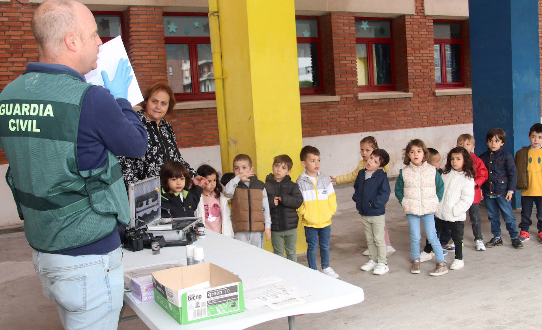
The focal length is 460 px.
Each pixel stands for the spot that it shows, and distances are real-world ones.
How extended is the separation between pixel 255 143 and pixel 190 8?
536cm

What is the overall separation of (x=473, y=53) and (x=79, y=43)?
745 centimetres

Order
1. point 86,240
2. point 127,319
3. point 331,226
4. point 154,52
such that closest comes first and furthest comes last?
point 86,240
point 127,319
point 331,226
point 154,52

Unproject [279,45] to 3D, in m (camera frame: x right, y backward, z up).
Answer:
(0.10, -5.33, 1.40)

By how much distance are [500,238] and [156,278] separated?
482cm

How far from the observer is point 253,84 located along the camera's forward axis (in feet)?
16.8

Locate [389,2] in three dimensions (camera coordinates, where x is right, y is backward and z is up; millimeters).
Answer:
(2937, -11258, 4018)

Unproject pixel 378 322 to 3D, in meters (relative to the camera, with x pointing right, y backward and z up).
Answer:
(0.83, -3.54, -1.22)

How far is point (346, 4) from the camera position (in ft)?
35.3

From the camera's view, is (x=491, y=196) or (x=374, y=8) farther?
(x=374, y=8)

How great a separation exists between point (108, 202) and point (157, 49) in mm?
7946

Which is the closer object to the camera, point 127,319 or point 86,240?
point 86,240

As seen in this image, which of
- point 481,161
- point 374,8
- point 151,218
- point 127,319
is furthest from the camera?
point 374,8

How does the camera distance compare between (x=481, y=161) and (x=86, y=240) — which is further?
(x=481, y=161)

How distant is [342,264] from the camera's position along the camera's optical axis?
5.14m

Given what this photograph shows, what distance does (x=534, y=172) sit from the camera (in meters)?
5.52

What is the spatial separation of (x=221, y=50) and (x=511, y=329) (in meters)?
4.22

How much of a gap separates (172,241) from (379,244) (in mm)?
2448

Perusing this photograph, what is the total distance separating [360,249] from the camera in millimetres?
5727

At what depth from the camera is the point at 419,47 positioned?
11.6 metres

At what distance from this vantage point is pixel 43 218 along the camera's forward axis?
1688 millimetres

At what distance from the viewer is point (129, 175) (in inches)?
144

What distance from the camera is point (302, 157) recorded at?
4.75 metres
